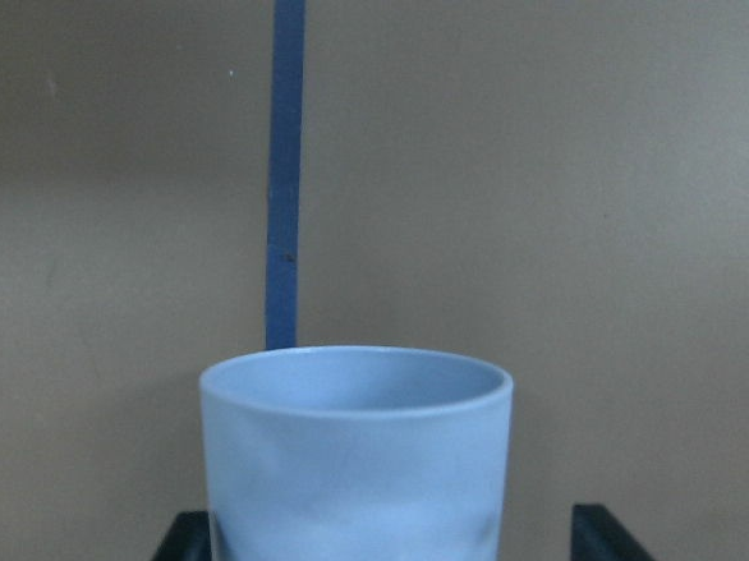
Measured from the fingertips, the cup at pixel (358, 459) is 0.031 metres away.
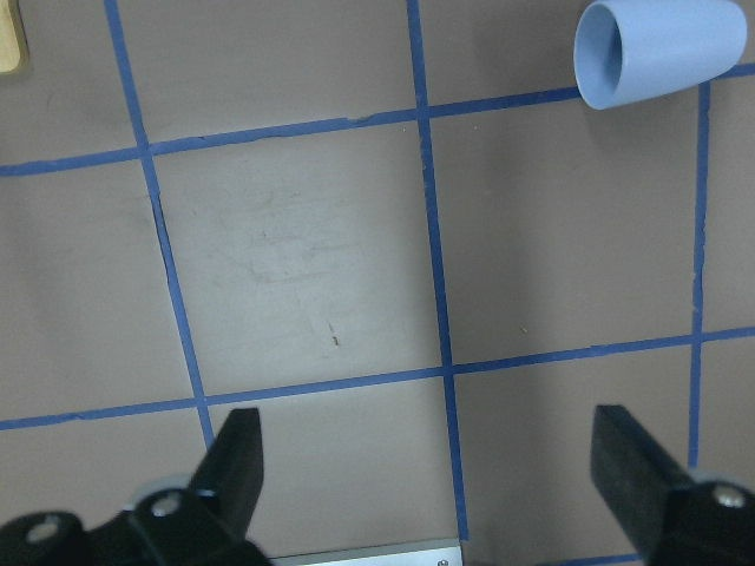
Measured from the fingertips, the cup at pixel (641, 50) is 0.347 metres away.
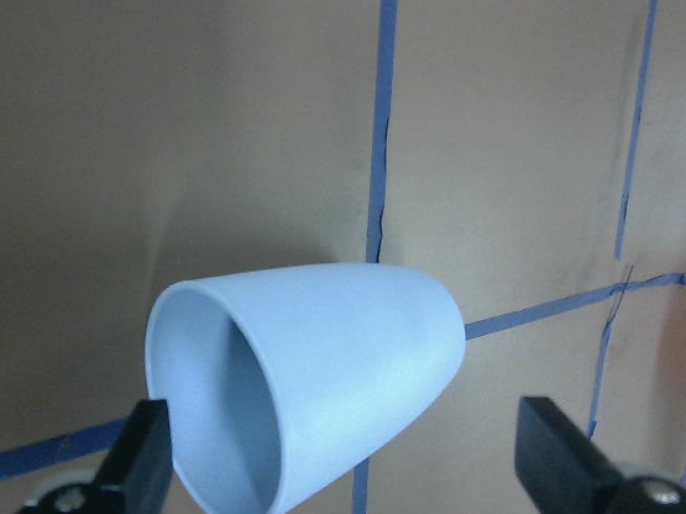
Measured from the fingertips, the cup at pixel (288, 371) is 0.019 metres away.
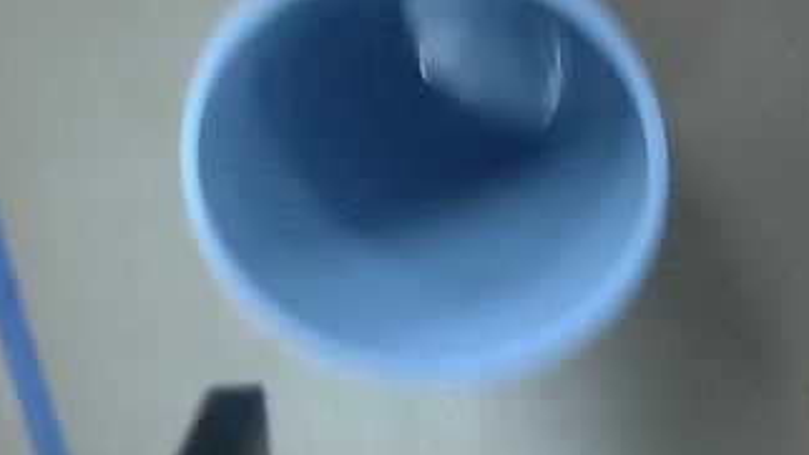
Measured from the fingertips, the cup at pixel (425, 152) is 0.124 metres away.
